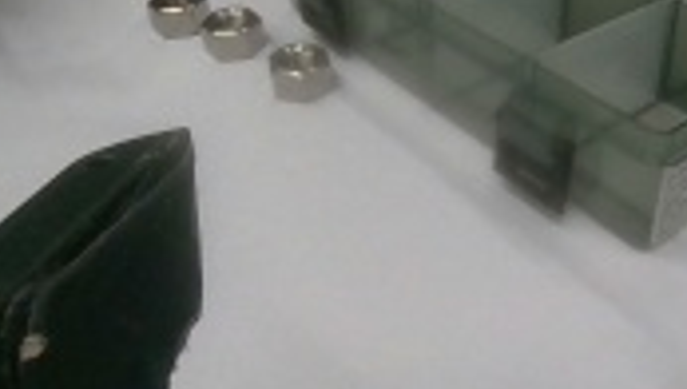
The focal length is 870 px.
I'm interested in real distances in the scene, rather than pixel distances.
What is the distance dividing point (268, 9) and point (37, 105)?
98 millimetres

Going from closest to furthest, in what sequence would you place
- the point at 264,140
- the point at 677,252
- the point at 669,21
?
1. the point at 677,252
2. the point at 669,21
3. the point at 264,140

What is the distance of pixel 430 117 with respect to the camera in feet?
0.953

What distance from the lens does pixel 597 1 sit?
0.291 meters

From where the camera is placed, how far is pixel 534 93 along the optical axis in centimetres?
23.6

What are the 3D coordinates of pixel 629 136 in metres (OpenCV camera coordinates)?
(0.073, -0.015, 0.213)

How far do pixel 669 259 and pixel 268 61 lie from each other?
16.9 cm

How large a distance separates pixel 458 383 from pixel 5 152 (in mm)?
176

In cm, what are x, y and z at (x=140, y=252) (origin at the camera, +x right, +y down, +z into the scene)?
(-1.8, 0.5, 8.3)

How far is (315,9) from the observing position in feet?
1.090

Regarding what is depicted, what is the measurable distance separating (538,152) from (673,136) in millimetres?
41

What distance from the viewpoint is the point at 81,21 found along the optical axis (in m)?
0.367

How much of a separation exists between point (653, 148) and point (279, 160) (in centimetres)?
12.1

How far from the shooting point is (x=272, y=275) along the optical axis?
24.1 cm

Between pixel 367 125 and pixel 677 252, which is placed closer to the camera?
pixel 677 252

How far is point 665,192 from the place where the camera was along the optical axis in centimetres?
21.7

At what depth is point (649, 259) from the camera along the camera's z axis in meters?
0.229

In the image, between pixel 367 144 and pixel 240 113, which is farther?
pixel 240 113

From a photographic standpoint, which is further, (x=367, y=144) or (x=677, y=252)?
(x=367, y=144)

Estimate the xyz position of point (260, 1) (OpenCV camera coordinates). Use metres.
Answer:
(-0.034, -0.081, 0.366)

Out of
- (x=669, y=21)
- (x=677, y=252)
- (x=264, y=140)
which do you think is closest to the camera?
(x=677, y=252)

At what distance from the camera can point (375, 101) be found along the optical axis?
0.302 meters

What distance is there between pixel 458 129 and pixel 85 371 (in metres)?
0.220
